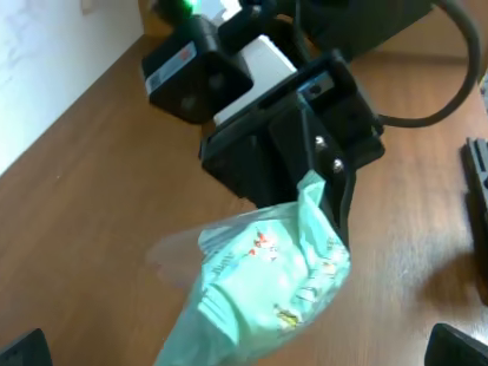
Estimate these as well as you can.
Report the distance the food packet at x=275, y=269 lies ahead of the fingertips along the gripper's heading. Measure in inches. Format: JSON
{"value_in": 1.8}
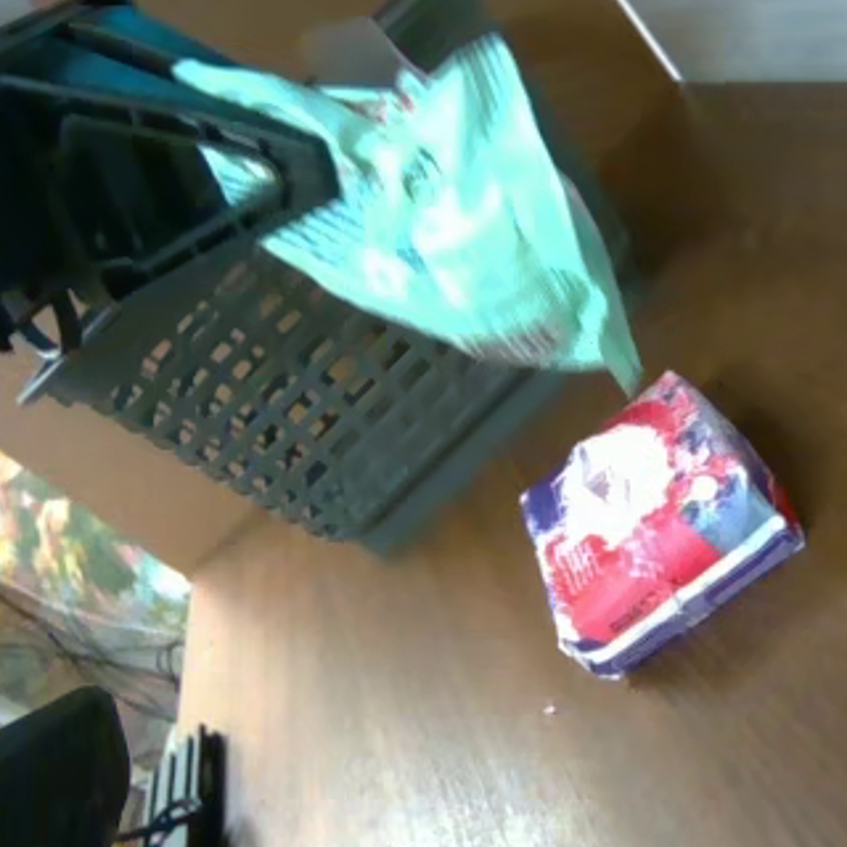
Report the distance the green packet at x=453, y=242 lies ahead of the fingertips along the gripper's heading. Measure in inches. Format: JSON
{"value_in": 5.1}
